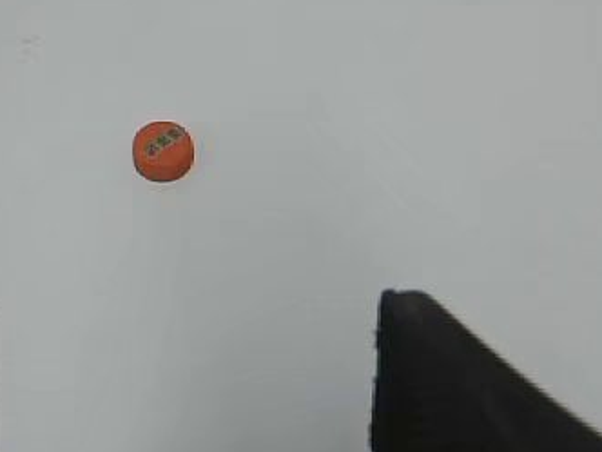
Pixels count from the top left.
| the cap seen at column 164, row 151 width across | 28 mm |
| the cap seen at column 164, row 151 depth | 407 mm |
